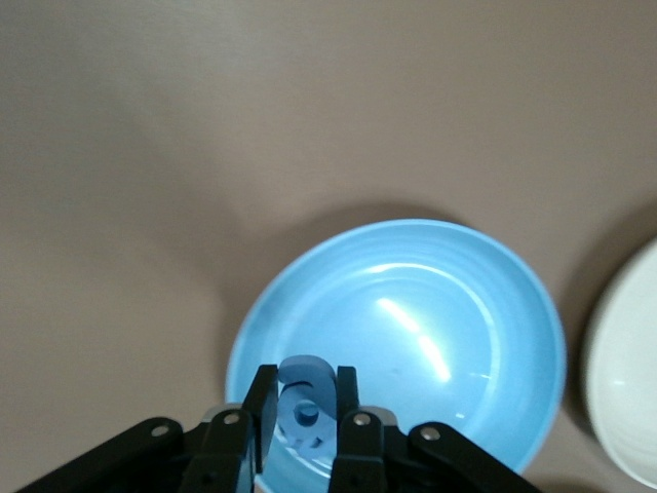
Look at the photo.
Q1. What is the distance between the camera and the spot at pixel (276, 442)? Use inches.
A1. 9.4 inches

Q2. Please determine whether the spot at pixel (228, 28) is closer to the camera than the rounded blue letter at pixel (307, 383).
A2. nope

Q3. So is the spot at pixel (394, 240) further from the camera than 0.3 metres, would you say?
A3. nope

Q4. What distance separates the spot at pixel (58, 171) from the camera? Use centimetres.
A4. 20.6 centimetres

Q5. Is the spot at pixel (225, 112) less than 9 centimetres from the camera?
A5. nope

